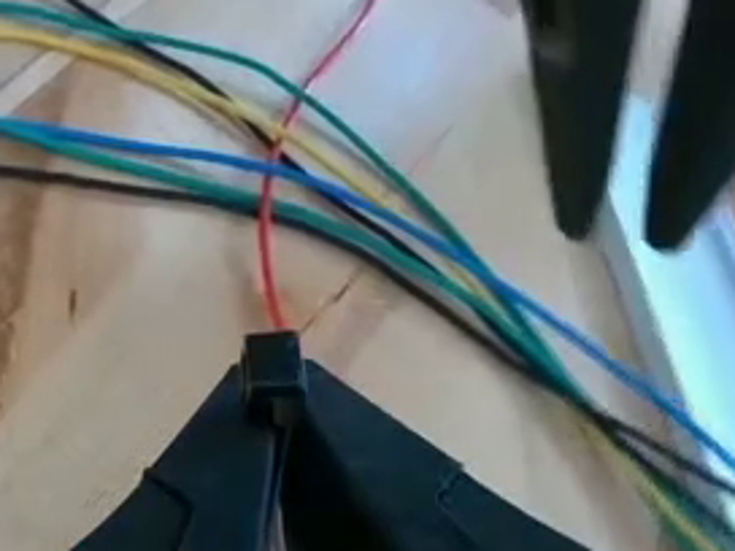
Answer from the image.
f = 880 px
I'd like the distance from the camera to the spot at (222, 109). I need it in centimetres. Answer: 23 cm
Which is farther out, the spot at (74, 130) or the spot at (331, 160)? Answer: The spot at (331, 160)
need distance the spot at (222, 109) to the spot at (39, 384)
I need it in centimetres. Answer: 10 cm
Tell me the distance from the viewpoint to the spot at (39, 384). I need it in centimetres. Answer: 17 cm
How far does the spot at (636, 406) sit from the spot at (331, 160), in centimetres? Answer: 10 cm
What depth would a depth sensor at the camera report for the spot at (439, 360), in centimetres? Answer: 22 cm
